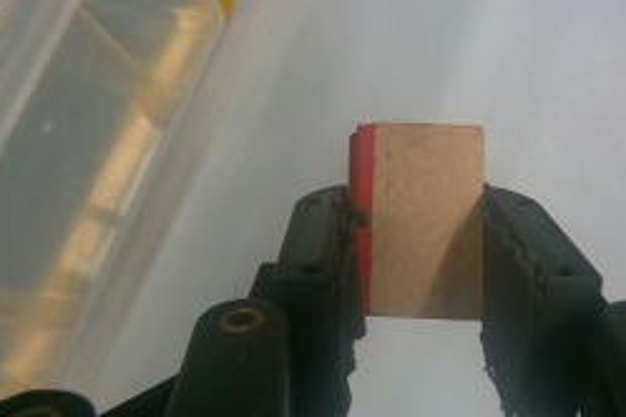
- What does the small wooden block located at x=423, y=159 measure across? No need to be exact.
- 2 cm
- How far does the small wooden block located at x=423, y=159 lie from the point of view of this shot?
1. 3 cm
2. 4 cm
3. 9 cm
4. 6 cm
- 3.
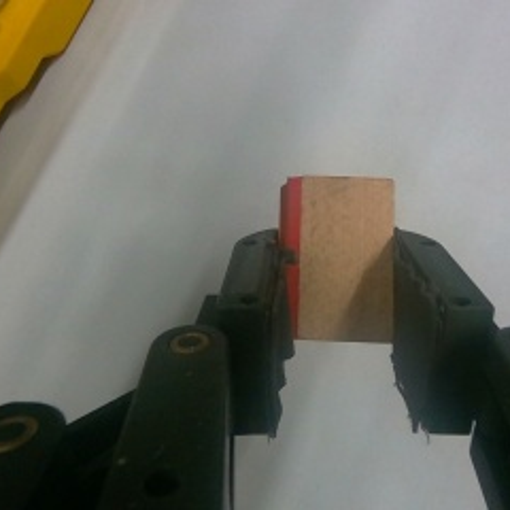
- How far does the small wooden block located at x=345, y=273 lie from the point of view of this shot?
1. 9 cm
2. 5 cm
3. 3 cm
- 1.
